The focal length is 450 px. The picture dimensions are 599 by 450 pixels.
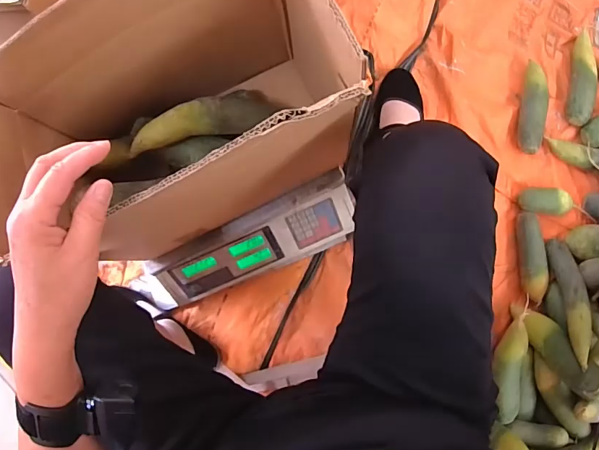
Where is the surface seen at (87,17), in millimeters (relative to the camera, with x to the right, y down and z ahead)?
(-199, -188, 348)

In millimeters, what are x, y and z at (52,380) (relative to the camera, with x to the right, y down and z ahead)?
(-162, 107, 252)

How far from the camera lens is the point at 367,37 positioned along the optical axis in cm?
77.6

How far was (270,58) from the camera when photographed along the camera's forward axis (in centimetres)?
62.5

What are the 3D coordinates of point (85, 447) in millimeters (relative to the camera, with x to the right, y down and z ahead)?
(-159, 172, 279)

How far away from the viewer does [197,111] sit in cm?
53.7

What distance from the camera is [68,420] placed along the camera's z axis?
26.8cm

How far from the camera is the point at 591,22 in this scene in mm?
777

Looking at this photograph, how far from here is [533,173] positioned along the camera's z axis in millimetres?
775

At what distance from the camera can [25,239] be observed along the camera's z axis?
235 mm

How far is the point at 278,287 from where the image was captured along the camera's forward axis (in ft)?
2.484

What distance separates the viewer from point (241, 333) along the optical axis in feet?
2.501
